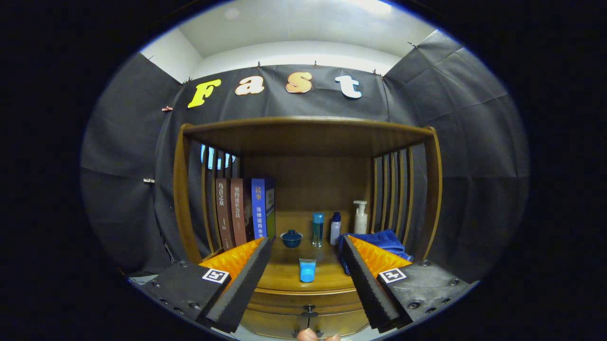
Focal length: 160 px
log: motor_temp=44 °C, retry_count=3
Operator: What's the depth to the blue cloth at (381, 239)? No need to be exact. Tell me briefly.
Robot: The blue cloth at (381, 239) sits about 361 millimetres away.
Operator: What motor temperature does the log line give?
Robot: The log line gives a motor temperature of 44 °C.
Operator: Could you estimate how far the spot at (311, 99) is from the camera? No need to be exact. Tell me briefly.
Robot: Around 937 millimetres.
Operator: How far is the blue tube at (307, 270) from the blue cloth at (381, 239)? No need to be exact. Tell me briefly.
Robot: My estimate is 221 millimetres.
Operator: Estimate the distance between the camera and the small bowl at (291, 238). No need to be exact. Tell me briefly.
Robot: Somewhere near 458 millimetres.
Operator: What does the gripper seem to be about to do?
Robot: It seems to be reaching toward the shelf, perhaps to pick up or arrange one of the items there.
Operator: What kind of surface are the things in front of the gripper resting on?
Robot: They are resting on a brown wooden shelf unit.
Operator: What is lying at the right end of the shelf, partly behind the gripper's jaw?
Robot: A crumpled blue cloth
